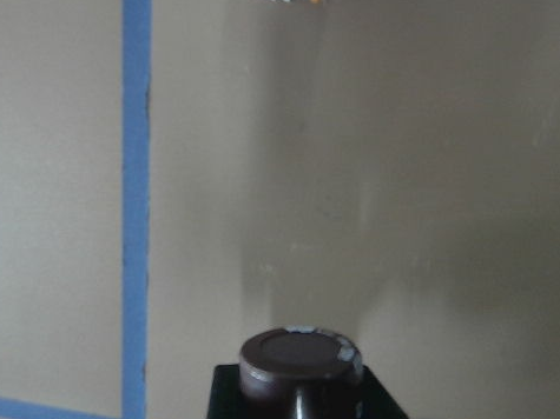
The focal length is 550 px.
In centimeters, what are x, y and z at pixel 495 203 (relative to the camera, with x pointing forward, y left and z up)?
(17.4, -6.7, 0.2)

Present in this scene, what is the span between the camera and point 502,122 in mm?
168

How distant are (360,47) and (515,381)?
0.12m

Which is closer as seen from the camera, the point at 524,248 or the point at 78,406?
the point at 524,248

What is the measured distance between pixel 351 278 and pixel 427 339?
0.108 feet

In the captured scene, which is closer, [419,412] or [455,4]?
[455,4]

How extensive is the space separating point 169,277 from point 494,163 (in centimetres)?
11.6

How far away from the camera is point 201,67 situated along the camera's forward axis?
0.18 m

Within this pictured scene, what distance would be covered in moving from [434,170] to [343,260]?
0.04m

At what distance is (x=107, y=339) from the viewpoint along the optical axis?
20.6 cm

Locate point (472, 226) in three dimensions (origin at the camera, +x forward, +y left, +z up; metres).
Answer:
(0.177, -0.061, -0.005)

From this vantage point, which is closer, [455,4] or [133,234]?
[455,4]

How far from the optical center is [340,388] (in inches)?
5.09

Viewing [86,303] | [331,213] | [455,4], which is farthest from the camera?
[86,303]

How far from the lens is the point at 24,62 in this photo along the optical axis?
0.18m

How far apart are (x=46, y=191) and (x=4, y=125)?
2.8 cm

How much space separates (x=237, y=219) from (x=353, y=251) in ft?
0.13

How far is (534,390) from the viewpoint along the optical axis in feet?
0.61

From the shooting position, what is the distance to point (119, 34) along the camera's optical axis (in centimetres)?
17.7

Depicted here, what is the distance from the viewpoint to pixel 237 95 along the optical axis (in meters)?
0.18

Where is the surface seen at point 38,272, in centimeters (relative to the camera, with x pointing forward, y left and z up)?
(20.4, 9.2, -2.4)

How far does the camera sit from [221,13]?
0.17 m

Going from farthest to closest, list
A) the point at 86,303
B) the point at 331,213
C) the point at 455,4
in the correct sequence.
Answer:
1. the point at 86,303
2. the point at 331,213
3. the point at 455,4
